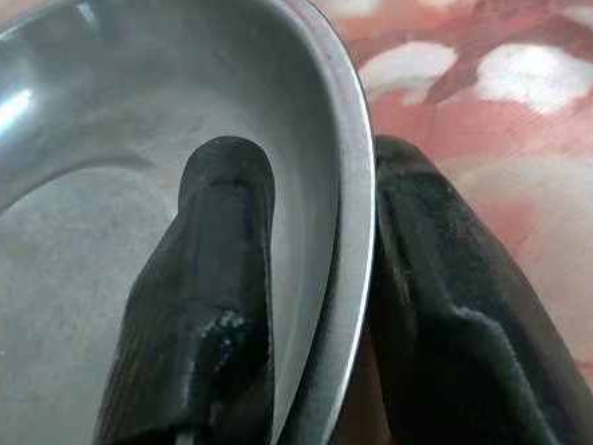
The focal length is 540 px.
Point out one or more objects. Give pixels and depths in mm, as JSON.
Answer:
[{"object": "plate", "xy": [58, 138], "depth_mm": 176}]

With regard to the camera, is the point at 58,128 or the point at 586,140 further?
the point at 58,128

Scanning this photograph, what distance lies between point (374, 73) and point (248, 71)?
0.035 metres

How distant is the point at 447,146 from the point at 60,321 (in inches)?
4.14

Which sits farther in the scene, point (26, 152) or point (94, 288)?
point (26, 152)

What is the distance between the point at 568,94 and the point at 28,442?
146 millimetres

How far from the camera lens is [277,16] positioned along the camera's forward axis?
0.402ft

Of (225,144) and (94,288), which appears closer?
(225,144)

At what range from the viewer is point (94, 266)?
143 mm

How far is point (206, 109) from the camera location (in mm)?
157

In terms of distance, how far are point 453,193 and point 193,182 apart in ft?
0.135

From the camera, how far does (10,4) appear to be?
11.50 inches

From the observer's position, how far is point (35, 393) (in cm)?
12.7

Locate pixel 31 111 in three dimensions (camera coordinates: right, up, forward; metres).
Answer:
(-0.090, 0.037, 0.177)

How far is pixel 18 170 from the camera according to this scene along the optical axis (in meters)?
0.176

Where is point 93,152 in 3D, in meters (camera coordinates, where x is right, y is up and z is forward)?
(-0.066, 0.023, 0.170)

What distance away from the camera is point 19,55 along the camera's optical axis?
0.170 metres

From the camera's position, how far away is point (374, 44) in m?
0.156
